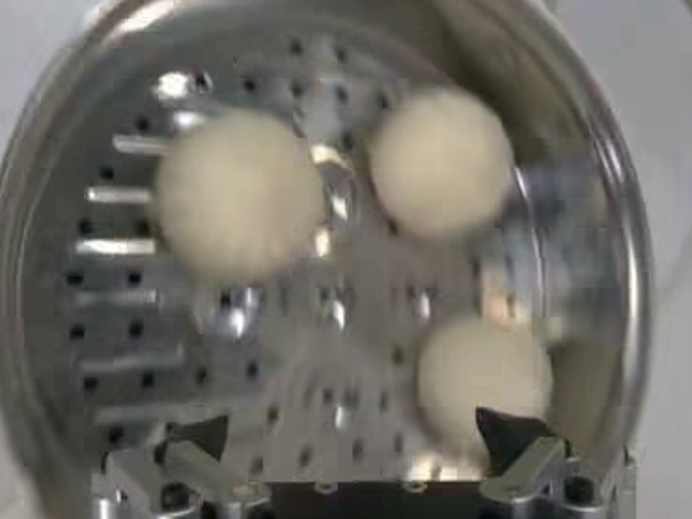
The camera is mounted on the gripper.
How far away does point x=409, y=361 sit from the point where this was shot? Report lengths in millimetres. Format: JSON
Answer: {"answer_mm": 335}
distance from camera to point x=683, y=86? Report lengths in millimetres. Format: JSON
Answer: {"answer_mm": 654}
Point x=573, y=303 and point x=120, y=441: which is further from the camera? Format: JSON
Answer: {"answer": "point x=573, y=303"}
